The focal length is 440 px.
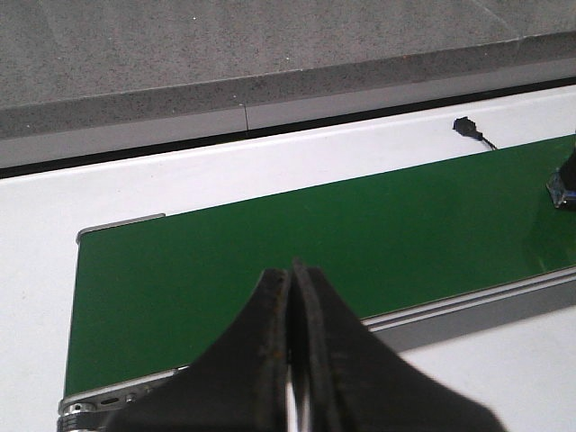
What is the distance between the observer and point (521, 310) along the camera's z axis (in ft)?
1.29

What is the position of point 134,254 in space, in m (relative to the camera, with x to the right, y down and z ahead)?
(-0.133, 0.050, 0.383)

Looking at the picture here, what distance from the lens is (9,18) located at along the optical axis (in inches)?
20.77

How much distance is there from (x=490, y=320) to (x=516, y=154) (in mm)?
176

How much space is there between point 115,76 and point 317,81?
24.8cm

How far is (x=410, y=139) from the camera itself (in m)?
0.59

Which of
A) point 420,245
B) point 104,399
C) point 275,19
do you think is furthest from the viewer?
point 275,19

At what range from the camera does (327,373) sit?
2.63 inches

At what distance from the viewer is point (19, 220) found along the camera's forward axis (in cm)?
50.8

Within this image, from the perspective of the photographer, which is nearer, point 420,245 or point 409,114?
point 420,245

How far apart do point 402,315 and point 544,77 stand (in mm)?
507

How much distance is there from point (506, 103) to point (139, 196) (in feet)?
1.72

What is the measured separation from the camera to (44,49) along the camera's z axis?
0.56 m

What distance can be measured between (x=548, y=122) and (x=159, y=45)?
0.53 metres

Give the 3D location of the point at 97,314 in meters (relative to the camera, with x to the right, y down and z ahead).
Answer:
(-0.147, 0.091, 0.342)

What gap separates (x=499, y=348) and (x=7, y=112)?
0.56m

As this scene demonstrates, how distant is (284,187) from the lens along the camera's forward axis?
53.5 centimetres

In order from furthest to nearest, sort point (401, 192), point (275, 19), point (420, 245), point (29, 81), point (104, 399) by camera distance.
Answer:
point (275, 19)
point (29, 81)
point (401, 192)
point (420, 245)
point (104, 399)

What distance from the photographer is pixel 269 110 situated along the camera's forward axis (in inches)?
23.06

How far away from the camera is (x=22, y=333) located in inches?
16.08

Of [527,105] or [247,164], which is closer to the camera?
[247,164]

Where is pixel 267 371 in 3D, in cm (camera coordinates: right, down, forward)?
(-0.3, 2.6, 6.6)

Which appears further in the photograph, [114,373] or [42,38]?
[42,38]
